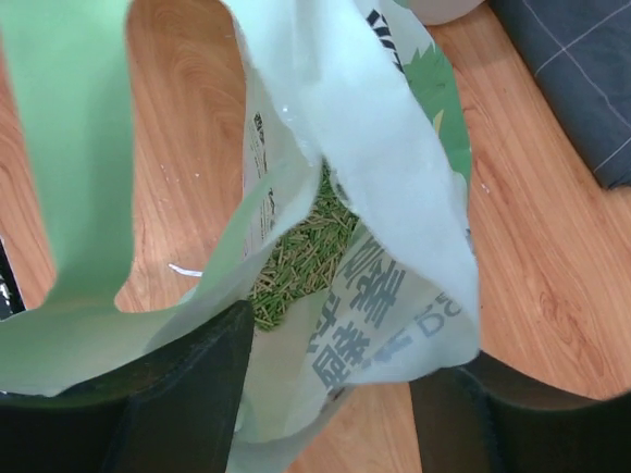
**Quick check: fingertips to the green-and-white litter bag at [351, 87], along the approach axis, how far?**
About 7mm

